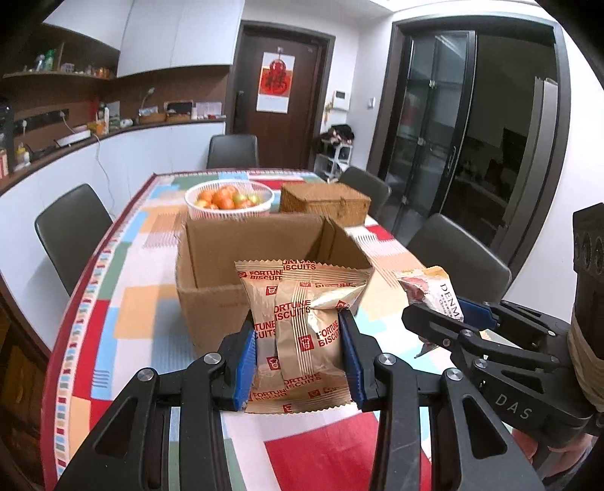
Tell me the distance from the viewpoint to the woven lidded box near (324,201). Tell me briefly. Depth: 606 millimeters.
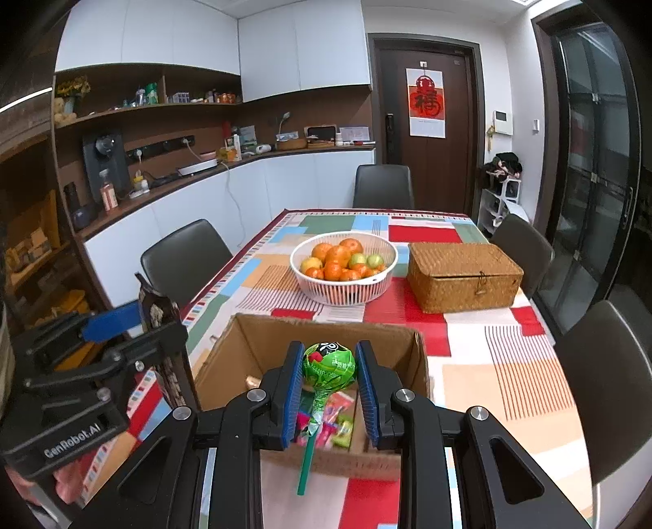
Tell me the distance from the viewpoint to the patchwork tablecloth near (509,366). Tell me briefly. Depth: 347 millimeters.
